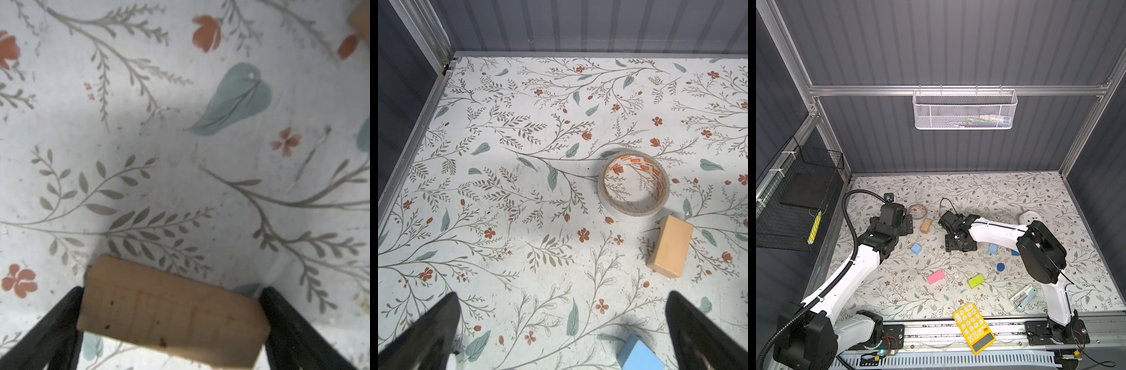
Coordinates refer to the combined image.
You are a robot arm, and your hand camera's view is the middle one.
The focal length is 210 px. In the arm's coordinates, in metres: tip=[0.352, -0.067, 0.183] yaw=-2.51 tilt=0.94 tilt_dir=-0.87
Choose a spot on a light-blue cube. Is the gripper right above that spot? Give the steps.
Light-blue cube: at (640, 357)
Going straight down, the gripper lands at: (571, 301)
Offset right in the picture ≈ 0.065 m
Offset up in the picture ≈ -0.044 m
Picture right, in the arm's axes = (cos(yaw), sin(yaw)) = (cos(-2.51), sin(-2.51)) = (-0.807, -0.590)
Picture up, in the arm's axes = (-sin(yaw), cos(yaw)) = (0.590, -0.807)
Move = offset right · picture right + offset up · picture up = 0.065 · (-0.807, -0.590) + (-0.044) · (0.590, -0.807) = (-0.078, -0.003) m
Target = tip + move = (0.352, -0.067) + (-0.078, -0.003) = (0.274, -0.070) m
Distance to move = √((-0.078)² + (-0.003)²) = 0.078 m
Lined up (within 0.02 m)? 0.078 ≥ 0.02, so no
